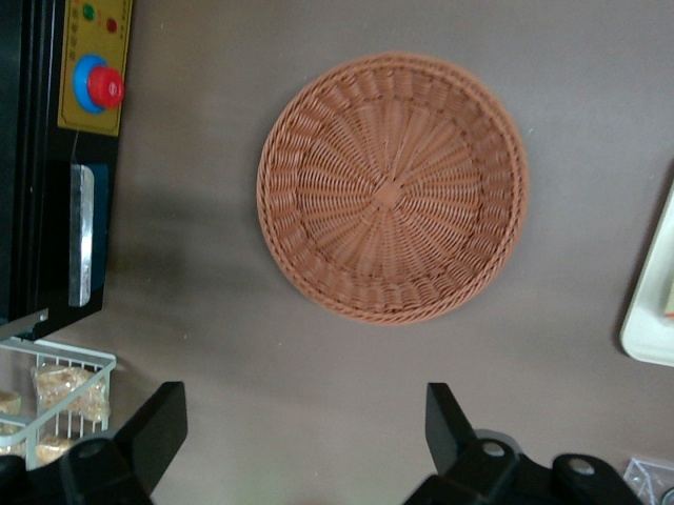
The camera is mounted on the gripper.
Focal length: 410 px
The estimated depth of the spot at pixel (205,308) from the camera is 22 inches.
The distance from the basket located at (392,188) to the spot at pixel (480,264) is 5 inches.
The distance from the camera to the spot at pixel (256,32) comes out to 19 inches.
In camera coordinates, the spot at pixel (284,214) has a depth of 19 inches.
The depth of the basket located at (392,188) is 19 inches.
As for the spot at pixel (195,273) and the spot at pixel (328,81), the farther away is the spot at pixel (195,273).
